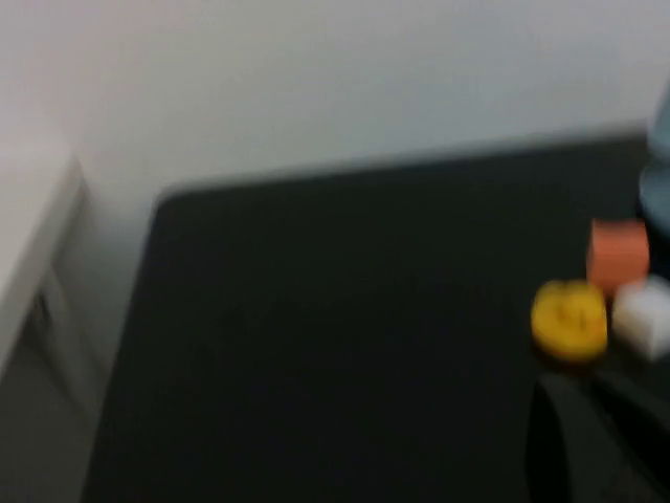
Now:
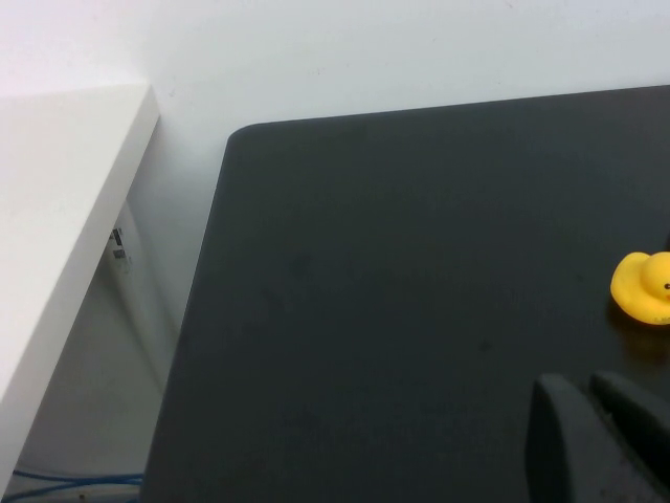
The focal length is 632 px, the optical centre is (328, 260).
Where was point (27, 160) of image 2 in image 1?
out of view
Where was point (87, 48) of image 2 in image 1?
[5, 115]
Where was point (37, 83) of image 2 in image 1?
out of view
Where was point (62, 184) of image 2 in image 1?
out of view
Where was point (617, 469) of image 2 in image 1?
on the gripper
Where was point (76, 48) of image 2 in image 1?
out of view
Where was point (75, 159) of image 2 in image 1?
out of view
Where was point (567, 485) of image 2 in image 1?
on the gripper
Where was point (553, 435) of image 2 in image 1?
on the gripper
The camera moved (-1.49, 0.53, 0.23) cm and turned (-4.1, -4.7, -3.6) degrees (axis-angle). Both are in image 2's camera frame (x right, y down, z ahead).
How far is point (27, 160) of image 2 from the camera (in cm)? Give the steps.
In image 1: out of view, so can't triangulate
Estimated depth ≈ 56.7 cm
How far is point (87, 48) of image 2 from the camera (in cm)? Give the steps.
In image 1: (5, 115)
Lens distortion: small
Without the rotation = (5, 115) rotated by (4.1, 4.7, 3.6) degrees = (73, 55)
Disparity in x = 73 − 87 = -14 px
Pixels from centre = 73 − 328 = -255 px
Depth = (focal length × move right − pixels from centre × move ahead) / disparity = (632 × (-1.49) − (-255) × 0.23) / (-14) = (-941.68 − (-58.65)) / (-14) = -883.03 / (-14) = 63.1 cm
